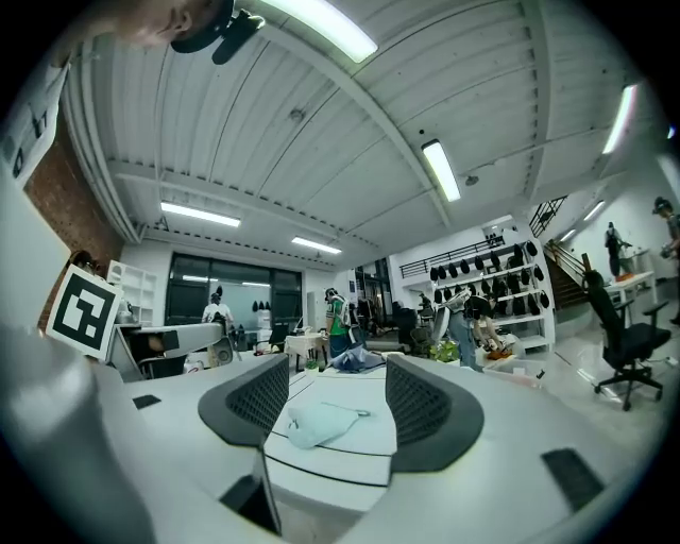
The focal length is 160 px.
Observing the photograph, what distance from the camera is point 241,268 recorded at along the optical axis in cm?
382.3

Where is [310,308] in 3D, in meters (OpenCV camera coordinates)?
(-0.713, 0.905, 4.365)

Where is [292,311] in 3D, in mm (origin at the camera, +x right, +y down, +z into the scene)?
(-1276, 1044, 4530)

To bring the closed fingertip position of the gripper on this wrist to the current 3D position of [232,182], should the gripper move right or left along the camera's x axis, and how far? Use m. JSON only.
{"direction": "left", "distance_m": 1.412}

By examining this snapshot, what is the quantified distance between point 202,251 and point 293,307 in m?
2.82

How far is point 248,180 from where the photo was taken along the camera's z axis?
5.902 feet

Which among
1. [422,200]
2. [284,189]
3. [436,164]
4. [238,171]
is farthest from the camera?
[422,200]

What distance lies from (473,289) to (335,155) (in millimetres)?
2925

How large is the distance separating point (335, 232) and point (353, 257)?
1.74m

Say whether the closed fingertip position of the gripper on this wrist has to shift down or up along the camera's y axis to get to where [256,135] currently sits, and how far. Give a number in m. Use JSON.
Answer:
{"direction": "up", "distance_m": 1.519}

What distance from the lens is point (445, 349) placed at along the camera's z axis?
505 mm

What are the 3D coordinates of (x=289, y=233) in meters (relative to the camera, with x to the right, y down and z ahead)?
(-1.000, -0.915, 3.278)

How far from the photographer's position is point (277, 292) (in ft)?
14.29

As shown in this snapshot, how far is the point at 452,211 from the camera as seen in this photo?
2.71 m

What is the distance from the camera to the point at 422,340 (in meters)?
2.81

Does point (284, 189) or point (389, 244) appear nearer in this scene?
point (284, 189)

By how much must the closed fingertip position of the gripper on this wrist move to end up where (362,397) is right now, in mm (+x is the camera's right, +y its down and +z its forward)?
(95, 353, 349)

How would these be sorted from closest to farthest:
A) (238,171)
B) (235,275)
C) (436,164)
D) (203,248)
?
(436,164) → (238,171) → (203,248) → (235,275)

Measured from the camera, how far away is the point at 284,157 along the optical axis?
1.58 m

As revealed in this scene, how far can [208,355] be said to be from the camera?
6.757ft

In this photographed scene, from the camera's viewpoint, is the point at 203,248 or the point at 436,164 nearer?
the point at 436,164

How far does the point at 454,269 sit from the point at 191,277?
5.44m

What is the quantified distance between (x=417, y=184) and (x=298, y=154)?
173.9 centimetres

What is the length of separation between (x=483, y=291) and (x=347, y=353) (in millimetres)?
2596

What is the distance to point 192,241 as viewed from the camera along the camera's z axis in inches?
109.87

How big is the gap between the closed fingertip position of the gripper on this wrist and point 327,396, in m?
0.53

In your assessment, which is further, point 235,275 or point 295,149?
point 235,275
